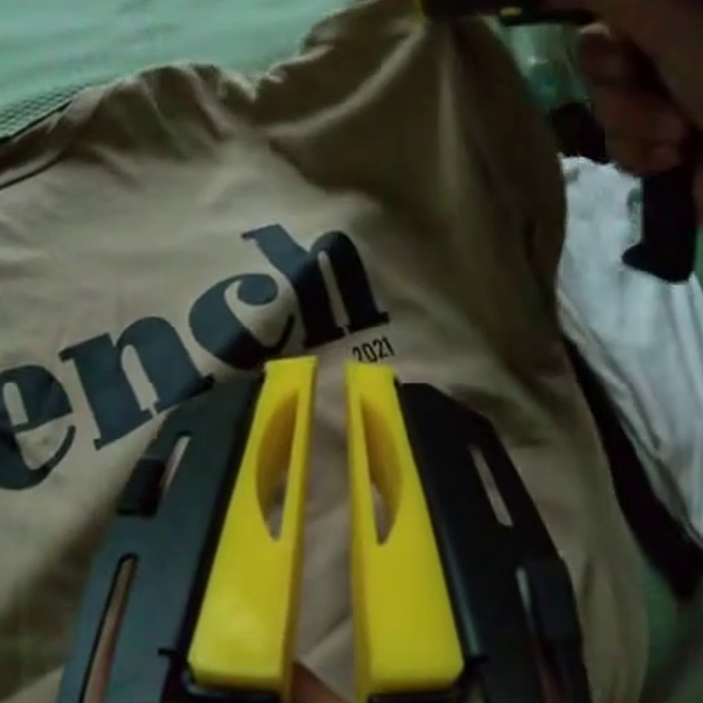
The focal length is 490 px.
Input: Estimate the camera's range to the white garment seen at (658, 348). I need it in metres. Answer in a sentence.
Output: I'd estimate 0.476 metres.
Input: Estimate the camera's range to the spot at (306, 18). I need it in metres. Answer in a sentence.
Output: I'd estimate 0.716 metres.
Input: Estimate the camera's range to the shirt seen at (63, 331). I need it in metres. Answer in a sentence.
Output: I'd estimate 0.333 metres.
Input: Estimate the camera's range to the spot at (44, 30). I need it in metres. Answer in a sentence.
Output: I'd estimate 0.525 metres.
